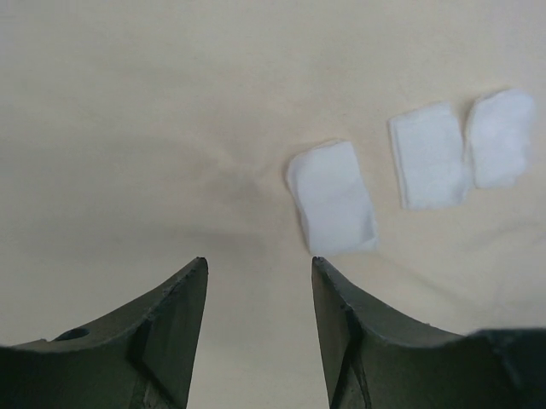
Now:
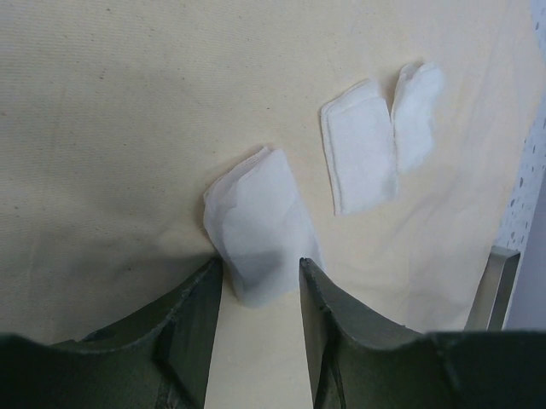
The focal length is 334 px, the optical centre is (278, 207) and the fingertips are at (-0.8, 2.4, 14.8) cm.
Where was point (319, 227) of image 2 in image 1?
[381, 212]
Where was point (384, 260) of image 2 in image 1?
[460, 269]
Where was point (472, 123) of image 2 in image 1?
out of view
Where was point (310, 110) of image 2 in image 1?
[380, 119]
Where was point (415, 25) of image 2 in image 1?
[499, 59]
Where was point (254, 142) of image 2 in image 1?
[329, 135]
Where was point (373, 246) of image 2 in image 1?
[445, 250]
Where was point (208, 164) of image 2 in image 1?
[293, 141]
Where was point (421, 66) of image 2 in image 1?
[502, 91]
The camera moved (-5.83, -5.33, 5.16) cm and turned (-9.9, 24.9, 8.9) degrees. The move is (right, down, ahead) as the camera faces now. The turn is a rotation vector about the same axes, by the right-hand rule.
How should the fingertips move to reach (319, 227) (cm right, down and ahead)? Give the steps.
Match in image 1: (381, 212)
Lens distortion: small
With the camera's turn undone = (381, 212) rotated by (9.9, -24.9, -8.9) degrees = (228, 150)
Parallax in x = 228 − 319 = -91 px
Pixels from centre = 228 − 278 = -50 px
Depth = (focal length × move right − pixels from centre × move ahead) ÷ parallax = (334 × (-5.83) − (-50) × 5.16) ÷ (-91) = (-1947.22 − (-258)) ÷ (-91) = -1689.22 ÷ (-91) = 18.6 cm
Right of the camera = (x − centre x) × depth ÷ focal length = (319 − 278) × 18.6 ÷ 334 = 2.3 cm
Down from the camera = (y − centre y) × depth ÷ focal length = (227 − 207) × 18.6 ÷ 334 = 1.1 cm
From the fingertips = (right, down, depth) − fingertips = (2.3, 1.1, 18.6) − (-0.8, 2.4, 14.8) = (3.1, -1.3, 3.8) cm
Between the fingers? no
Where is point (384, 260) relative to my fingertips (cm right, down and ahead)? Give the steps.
Match in image 1: (460, 269)
Lens distortion: small
With the camera's turn undone = (460, 269) rotated by (9.9, -24.9, -8.9) degrees = (301, 191)
Parallax in x = 301 − 384 = -83 px
Pixels from centre = 301 − 278 = 23 px
Depth = (focal length × move right − pixels from centre × move ahead) ÷ parallax = (334 × (-5.83) − 23 × 5.16) ÷ (-83) = (-1947.22 − 118.68) ÷ (-83) = -2065.9 ÷ (-83) = 24.9 cm
Right of the camera = (x − centre x) × depth ÷ focal length = (384 − 278) × 24.9 ÷ 334 = 7.9 cm
Down from the camera = (y − centre y) × depth ÷ focal length = (260 − 207) × 24.9 ÷ 334 = 4.0 cm
From the fingertips = (right, down, depth) − fingertips = (7.9, 4.0, 24.9) − (-0.8, 2.4, 14.8) = (8.7, 1.6, 10.1) cm
Between the fingers? no
